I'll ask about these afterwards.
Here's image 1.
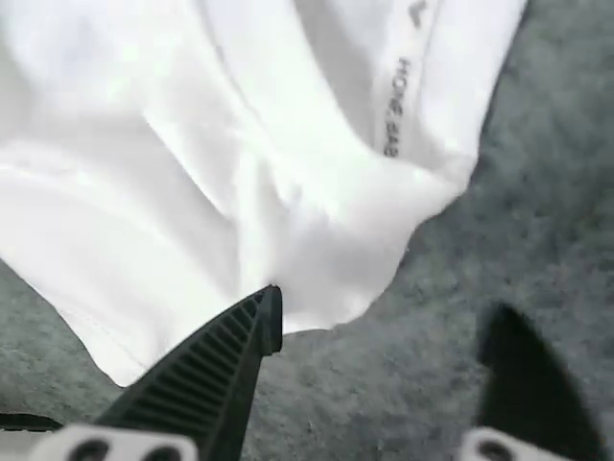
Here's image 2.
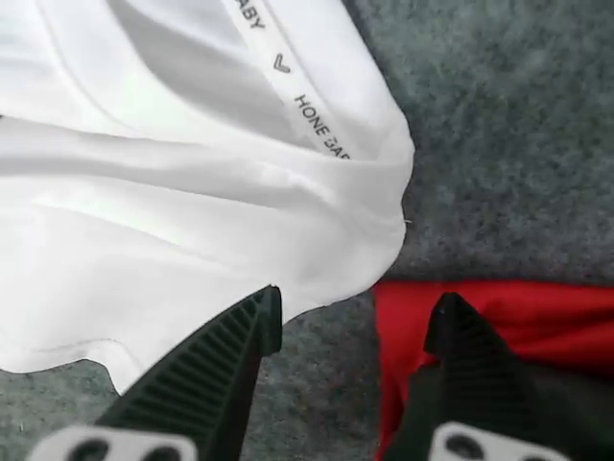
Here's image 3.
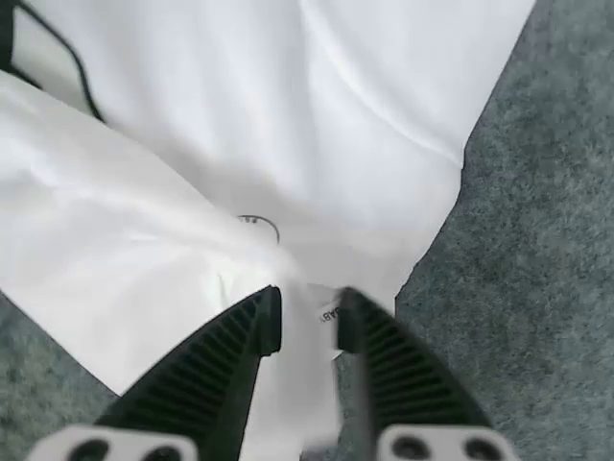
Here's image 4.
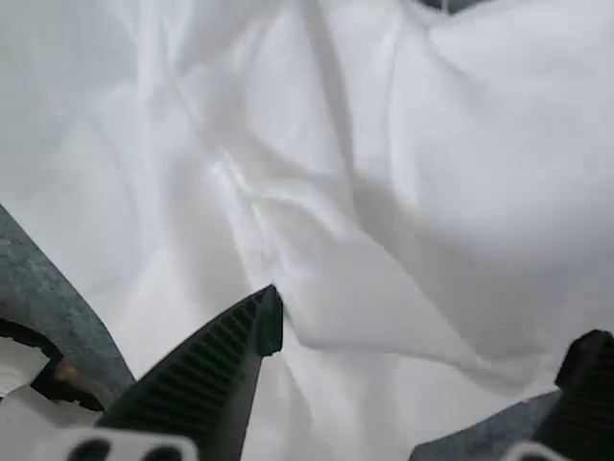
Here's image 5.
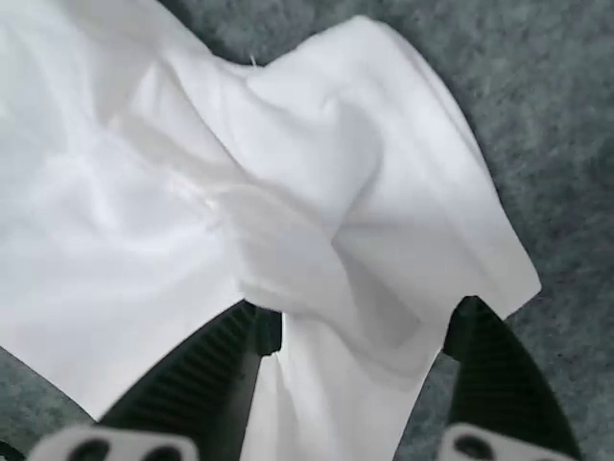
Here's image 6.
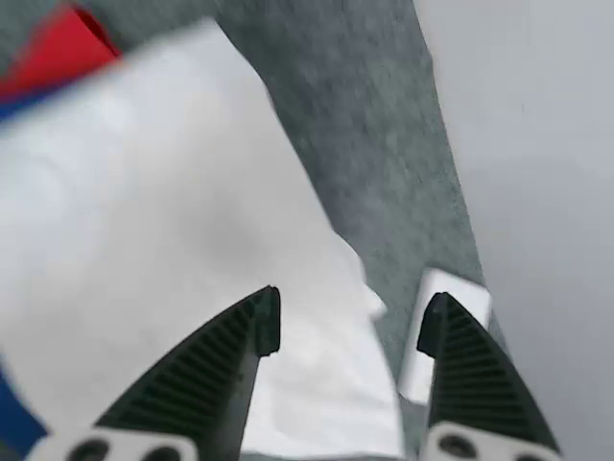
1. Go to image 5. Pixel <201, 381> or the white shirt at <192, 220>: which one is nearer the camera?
pixel <201, 381>
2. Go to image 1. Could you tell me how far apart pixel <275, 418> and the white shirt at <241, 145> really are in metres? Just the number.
0.138
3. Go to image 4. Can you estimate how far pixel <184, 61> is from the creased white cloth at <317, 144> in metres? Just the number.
0.042
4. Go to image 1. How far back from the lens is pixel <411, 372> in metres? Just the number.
0.172
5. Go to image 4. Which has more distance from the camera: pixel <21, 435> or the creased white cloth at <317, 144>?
pixel <21, 435>
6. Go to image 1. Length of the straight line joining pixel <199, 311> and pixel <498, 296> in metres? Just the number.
0.105
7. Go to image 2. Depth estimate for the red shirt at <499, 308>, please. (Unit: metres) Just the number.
0.148
